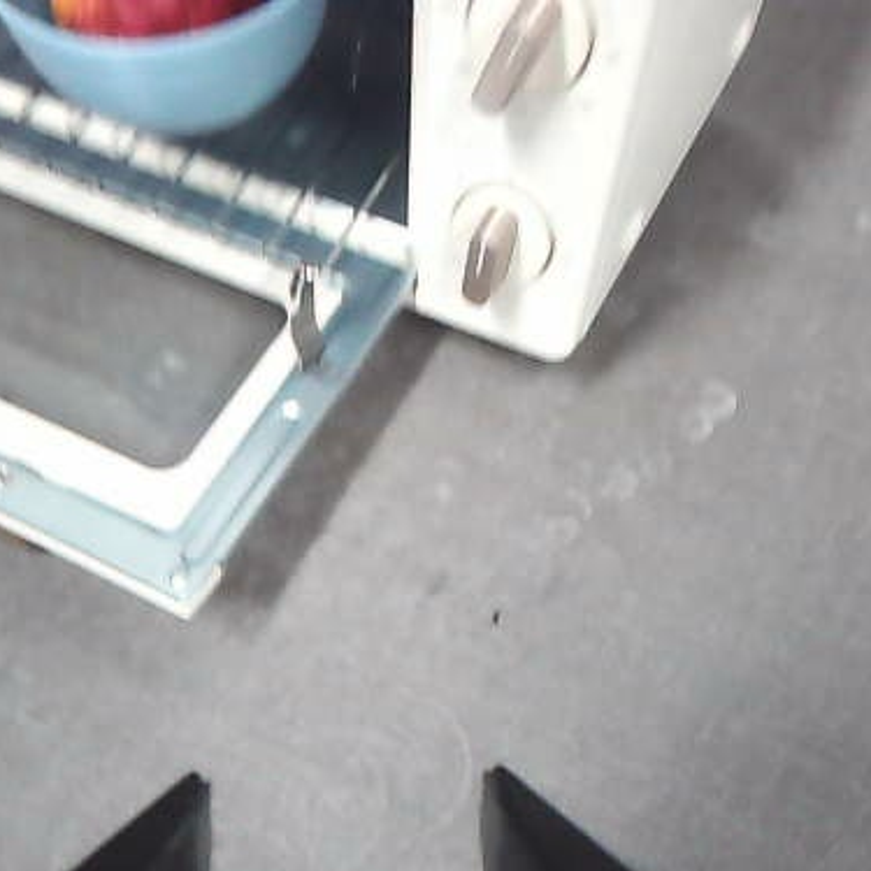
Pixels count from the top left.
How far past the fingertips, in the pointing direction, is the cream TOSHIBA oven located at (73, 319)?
35.2 cm
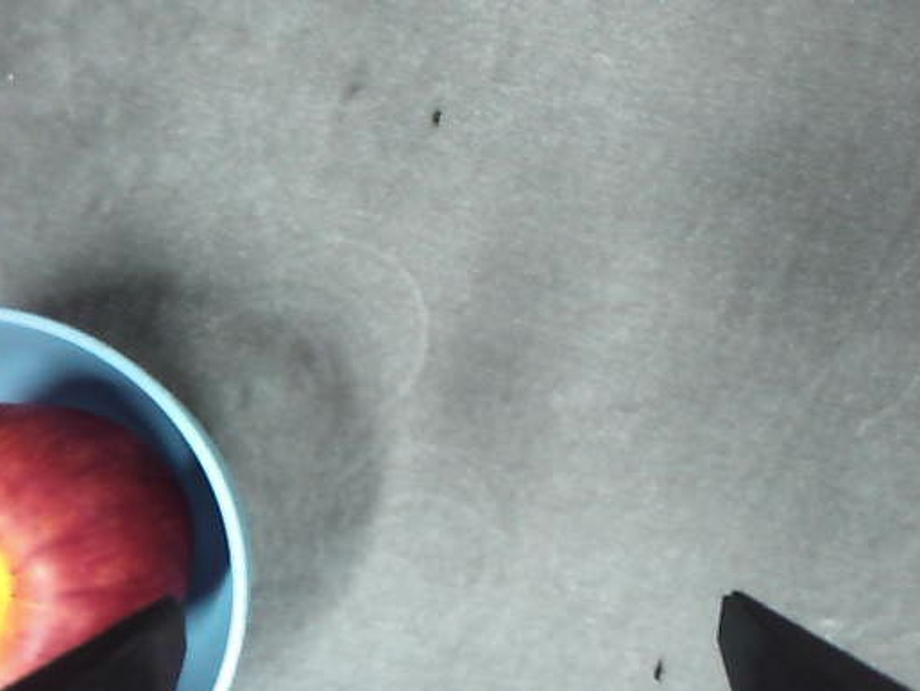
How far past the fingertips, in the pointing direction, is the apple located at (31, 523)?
3.8 cm
